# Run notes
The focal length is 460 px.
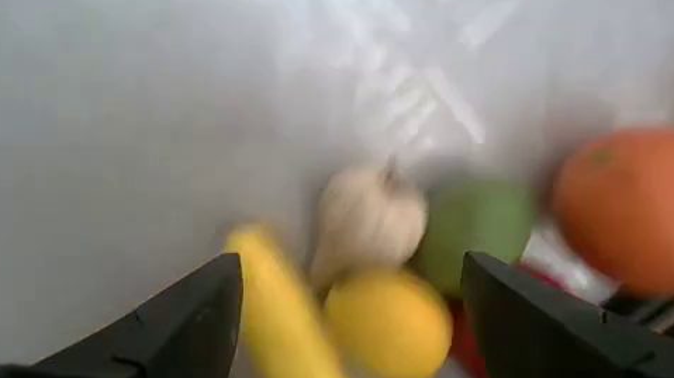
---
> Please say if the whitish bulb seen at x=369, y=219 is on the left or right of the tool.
Right.
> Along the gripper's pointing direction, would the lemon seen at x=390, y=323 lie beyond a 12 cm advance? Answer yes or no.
No.
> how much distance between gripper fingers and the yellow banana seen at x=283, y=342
11.2 cm.
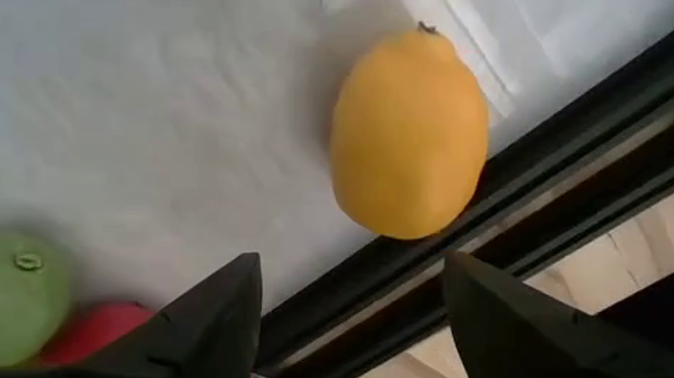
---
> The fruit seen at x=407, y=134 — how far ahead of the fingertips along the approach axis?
4.5 cm.
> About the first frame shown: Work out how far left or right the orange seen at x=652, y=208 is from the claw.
Right by 13.5 cm.
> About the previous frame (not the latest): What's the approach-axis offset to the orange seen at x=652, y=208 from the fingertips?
8.3 cm.
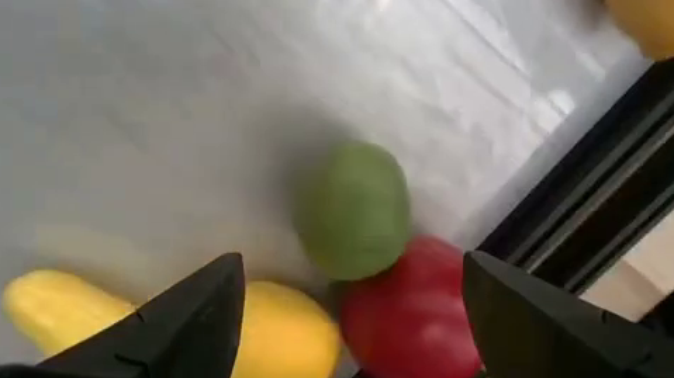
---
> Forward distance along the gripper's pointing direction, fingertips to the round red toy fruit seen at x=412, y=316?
5.3 cm.
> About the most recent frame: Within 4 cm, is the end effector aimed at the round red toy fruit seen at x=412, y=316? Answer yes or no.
No.
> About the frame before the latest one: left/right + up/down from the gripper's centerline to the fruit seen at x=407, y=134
Right by 2.0 cm, up by 2.4 cm.
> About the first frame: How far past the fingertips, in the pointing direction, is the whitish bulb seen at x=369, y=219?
8.1 cm.
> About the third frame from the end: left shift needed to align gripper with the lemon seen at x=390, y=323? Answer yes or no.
No.
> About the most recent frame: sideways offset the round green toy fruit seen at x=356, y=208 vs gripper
Right by 0.6 cm.
